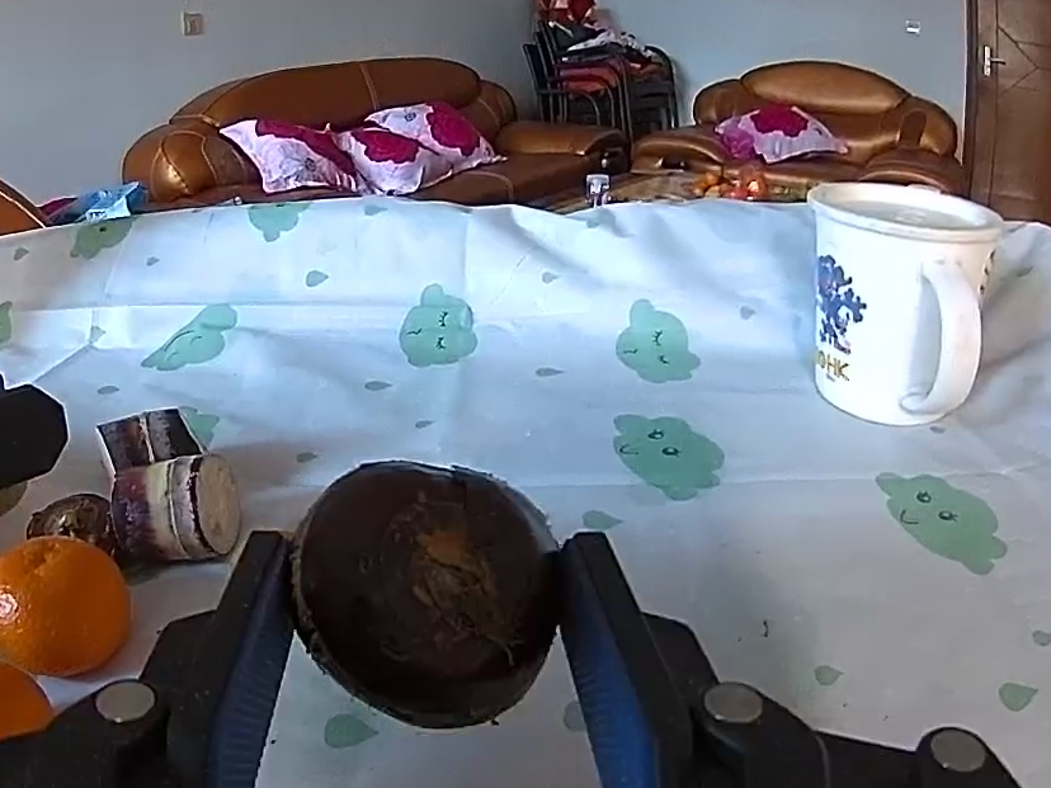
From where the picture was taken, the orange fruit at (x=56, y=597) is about 19.8 cm away.
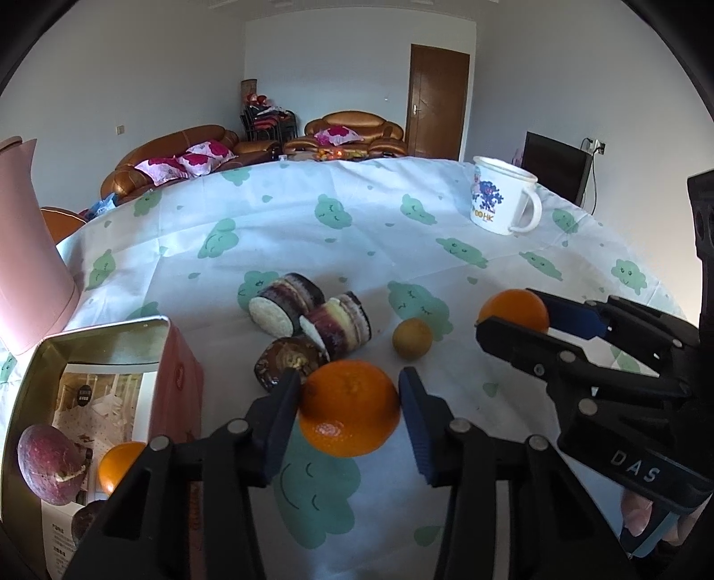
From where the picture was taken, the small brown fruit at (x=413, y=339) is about 16.6 cm away.
